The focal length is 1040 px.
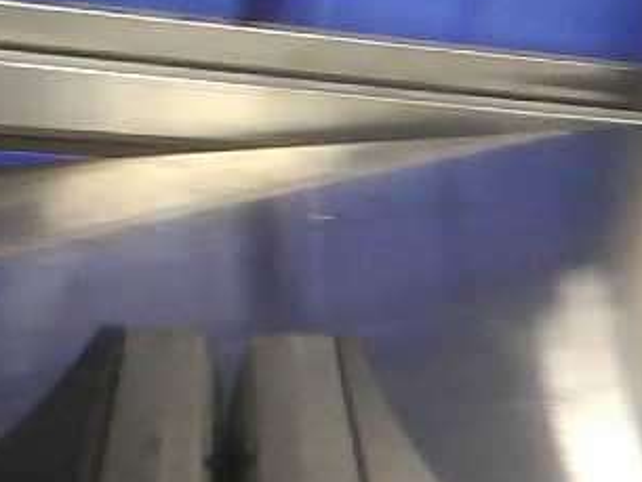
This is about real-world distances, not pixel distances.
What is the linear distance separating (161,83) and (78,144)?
0.066 m

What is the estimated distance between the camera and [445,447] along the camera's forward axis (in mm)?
385

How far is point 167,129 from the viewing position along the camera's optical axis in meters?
0.649

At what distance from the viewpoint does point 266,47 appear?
2.230 ft

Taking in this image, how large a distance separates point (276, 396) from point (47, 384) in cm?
31.0

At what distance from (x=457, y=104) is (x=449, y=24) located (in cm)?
6.7

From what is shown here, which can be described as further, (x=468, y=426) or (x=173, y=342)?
(x=468, y=426)

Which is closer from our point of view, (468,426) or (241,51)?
(468,426)

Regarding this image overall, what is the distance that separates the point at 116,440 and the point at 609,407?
1.185 ft

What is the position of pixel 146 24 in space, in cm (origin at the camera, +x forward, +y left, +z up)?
(65.6, 11.2, 14.0)

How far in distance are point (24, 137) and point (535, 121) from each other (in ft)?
1.167

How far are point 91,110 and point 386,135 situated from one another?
0.203 metres

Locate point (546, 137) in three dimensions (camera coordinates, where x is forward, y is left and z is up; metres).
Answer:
(0.713, -0.149, 0.070)

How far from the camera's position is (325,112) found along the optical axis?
0.688 metres

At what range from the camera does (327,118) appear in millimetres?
690

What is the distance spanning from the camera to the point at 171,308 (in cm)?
46.4

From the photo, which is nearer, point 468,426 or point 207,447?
point 207,447

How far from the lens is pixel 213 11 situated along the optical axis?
2.325 feet

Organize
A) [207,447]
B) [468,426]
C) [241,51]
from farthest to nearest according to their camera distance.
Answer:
[241,51], [468,426], [207,447]

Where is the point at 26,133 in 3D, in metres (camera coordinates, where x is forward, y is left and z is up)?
(0.631, 0.183, 0.067)

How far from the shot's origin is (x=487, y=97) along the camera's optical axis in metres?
0.753

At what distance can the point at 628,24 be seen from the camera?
0.799 meters

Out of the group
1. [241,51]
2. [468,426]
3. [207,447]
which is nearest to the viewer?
[207,447]
